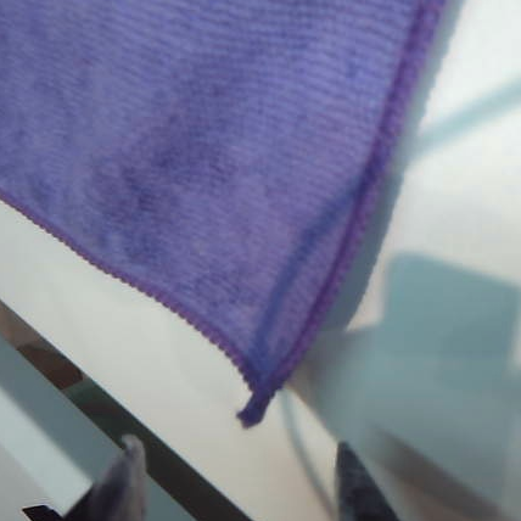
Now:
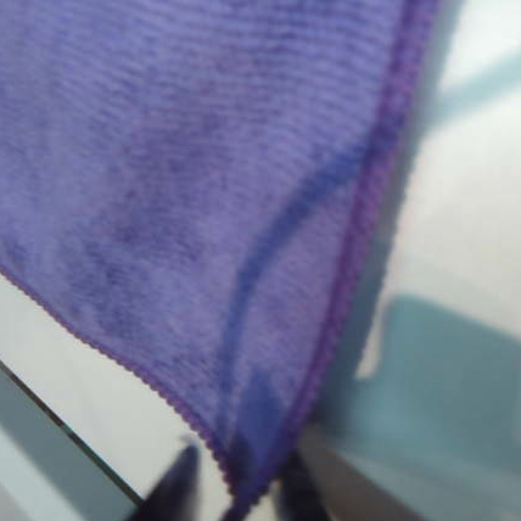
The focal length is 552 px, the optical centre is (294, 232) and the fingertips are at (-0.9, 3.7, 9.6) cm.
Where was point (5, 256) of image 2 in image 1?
[29, 195]
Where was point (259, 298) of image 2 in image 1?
[285, 213]
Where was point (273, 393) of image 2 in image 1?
[295, 294]
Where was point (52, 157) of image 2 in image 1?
[94, 91]
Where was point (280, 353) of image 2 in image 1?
[303, 260]
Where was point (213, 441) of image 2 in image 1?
[233, 349]
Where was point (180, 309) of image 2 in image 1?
[207, 231]
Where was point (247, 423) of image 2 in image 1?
[268, 327]
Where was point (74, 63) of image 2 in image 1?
out of view
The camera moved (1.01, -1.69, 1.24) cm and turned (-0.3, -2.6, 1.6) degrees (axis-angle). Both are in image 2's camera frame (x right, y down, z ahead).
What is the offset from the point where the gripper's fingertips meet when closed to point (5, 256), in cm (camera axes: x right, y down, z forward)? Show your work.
Match in image 1: (29, 195)
Lens distortion: small
Without the rotation = (29, 195) rotated by (0.3, 2.6, -1.6) degrees = (58, 200)
Disparity in y = 200 - 256 = -56 px
Pixels from centre = 200 - 232 = -32 px
Depth = (focal length × move down - pixels from centre × move ahead) / disparity = (552 × (-1.69) - (-32) × 1.24) / (-56) = (-932.88 - (-39.68)) / (-56) = -893.2 / (-56) = 16.0 cm
Right of the camera = (x - centre x) × depth / focal length = (5 - 294) × 16.0 / 552 = -8.4 cm
Down from the camera = (y - centre y) × depth / focal length = (256 - 232) × 16.0 / 552 = 0.7 cm
From the fingertips = (right, down, depth) - fingertips = (-8.4, 0.7, 16.0) - (-0.9, 3.7, 9.6) = (-7.5, -3.0, 6.4) cm
Between the fingers? no
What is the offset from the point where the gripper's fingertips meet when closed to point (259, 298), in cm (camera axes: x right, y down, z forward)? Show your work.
Match in image 1: (285, 213)
Lens distortion: small
Without the rotation = (285, 213) rotated by (0.3, 2.6, -1.6) degrees = (309, 210)
Disparity in y = 210 - 298 = -88 px
Pixels from centre = 210 - 232 = -22 px
Depth = (focal length × move down - pixels from centre × move ahead) / disparity = (552 × (-1.69) - (-22) × 1.24) / (-88) = (-932.88 - (-27.28)) / (-88) = -905.6 / (-88) = 10.3 cm
Right of the camera = (x - centre x) × depth / focal length = (259 - 294) × 10.3 / 552 = -0.7 cm
Down from the camera = (y - centre y) × depth / focal length = (298 - 232) × 10.3 / 552 = 1.2 cm
From the fingertips = (right, down, depth) - fingertips = (-0.7, 1.2, 10.3) - (-0.9, 3.7, 9.6) = (0.2, -2.5, 0.7) cm
Between the fingers? no
